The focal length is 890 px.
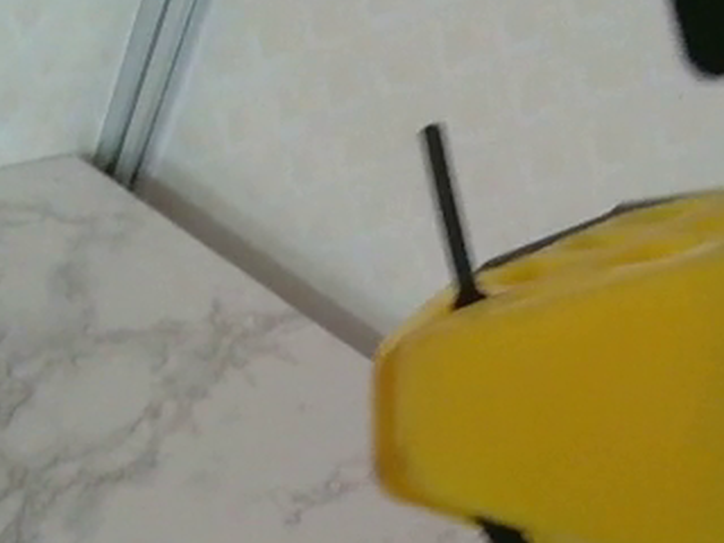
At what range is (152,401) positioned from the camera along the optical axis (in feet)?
1.787

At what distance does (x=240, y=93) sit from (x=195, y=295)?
0.184m

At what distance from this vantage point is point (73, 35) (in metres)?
0.686

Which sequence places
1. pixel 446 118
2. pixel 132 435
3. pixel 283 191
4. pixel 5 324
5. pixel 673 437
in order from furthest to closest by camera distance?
1. pixel 283 191
2. pixel 446 118
3. pixel 5 324
4. pixel 132 435
5. pixel 673 437

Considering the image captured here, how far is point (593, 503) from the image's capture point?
7.6cm

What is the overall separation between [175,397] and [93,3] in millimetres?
306

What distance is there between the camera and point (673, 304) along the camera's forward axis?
0.249 feet

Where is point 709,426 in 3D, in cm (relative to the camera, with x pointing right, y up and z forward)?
(3.0, -1.3, 7.4)

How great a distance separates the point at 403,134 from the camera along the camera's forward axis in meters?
0.696

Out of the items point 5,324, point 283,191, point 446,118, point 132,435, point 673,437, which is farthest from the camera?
point 283,191

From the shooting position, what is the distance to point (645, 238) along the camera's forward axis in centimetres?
10.1

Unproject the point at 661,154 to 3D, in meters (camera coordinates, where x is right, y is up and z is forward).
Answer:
(0.209, 0.081, 0.612)

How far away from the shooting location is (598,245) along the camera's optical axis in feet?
0.341

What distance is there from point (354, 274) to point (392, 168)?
0.097 meters

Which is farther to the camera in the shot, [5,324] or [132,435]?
[5,324]

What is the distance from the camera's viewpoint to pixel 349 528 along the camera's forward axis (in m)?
0.520

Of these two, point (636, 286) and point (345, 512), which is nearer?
point (636, 286)

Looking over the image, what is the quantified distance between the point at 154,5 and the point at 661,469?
716mm

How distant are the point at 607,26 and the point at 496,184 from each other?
13.7cm

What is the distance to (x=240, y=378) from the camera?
602 mm

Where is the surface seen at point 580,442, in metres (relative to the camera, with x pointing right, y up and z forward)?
(0.020, -0.015, 0.077)

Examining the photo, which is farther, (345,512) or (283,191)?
(283,191)

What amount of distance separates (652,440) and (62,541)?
1.346 ft
